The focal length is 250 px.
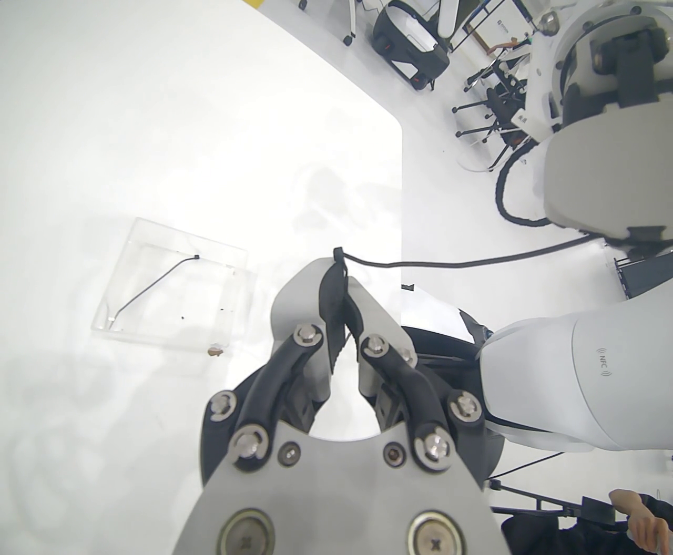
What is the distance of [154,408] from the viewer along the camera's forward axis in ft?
0.646

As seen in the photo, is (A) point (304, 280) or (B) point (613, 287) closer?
(A) point (304, 280)

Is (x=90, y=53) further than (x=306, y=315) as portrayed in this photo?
Yes

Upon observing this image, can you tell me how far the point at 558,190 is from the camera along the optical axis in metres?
0.091

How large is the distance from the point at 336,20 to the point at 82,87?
239.3cm

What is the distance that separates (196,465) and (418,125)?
2.392m

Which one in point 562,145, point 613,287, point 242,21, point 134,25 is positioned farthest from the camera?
point 613,287

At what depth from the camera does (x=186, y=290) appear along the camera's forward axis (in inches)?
9.34

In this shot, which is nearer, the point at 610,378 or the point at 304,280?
the point at 304,280

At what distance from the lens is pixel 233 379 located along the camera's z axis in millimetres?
237

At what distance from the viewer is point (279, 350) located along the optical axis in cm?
8.6

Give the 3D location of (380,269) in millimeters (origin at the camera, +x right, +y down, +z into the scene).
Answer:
(61, -12, 397)

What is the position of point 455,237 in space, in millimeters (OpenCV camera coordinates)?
(811, -287, 1802)

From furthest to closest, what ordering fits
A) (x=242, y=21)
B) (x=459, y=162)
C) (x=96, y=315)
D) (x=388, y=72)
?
1. (x=459, y=162)
2. (x=388, y=72)
3. (x=242, y=21)
4. (x=96, y=315)

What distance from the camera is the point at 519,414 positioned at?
40.9 cm

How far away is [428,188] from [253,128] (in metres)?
1.699

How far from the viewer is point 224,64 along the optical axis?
34.3 centimetres

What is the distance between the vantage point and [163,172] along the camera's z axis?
25.7 centimetres

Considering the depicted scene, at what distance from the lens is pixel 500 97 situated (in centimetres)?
233.0

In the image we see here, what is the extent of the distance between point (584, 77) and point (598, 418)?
1.434 ft

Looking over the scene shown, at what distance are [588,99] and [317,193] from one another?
1.032 feet

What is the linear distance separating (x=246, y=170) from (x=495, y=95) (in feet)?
9.535

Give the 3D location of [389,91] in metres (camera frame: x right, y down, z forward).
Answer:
(0.364, -1.452, 1.911)
